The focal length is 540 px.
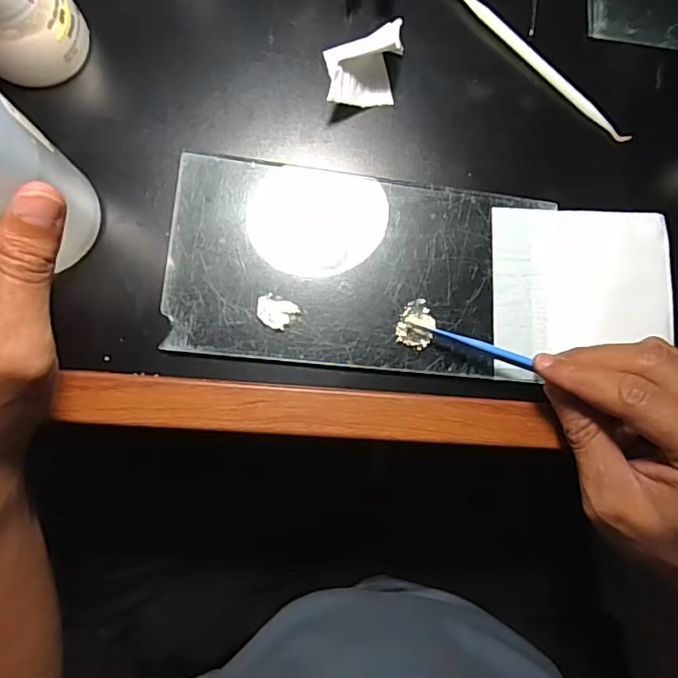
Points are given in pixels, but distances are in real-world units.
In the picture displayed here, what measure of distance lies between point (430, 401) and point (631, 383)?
99 millimetres

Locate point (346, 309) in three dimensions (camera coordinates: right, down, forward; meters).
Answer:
(0.006, -0.016, 0.280)

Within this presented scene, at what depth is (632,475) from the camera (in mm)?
235

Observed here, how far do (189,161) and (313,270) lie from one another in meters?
0.083

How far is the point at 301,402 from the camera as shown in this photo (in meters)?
0.275

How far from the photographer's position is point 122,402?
27.3cm

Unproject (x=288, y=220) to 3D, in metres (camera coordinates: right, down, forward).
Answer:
(-0.023, -0.062, 0.282)

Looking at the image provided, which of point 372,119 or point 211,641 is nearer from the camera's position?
point 372,119

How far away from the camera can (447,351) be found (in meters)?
0.281

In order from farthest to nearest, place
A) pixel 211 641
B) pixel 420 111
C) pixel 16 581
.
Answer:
pixel 211 641 → pixel 420 111 → pixel 16 581

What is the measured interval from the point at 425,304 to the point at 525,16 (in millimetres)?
174

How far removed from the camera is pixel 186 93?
0.948ft

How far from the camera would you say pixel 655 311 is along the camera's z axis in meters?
0.281

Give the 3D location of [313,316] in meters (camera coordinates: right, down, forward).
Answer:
(-0.011, -0.012, 0.278)

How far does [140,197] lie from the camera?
0.284 metres

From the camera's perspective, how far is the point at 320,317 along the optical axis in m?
0.279

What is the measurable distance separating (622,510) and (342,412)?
140mm

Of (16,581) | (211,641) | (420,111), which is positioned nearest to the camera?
(16,581)

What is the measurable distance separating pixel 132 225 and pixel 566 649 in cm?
49.0

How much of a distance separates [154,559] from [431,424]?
1.184 ft

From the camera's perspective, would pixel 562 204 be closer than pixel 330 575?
Yes

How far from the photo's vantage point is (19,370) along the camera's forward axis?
0.662 ft

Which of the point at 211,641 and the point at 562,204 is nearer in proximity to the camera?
the point at 562,204
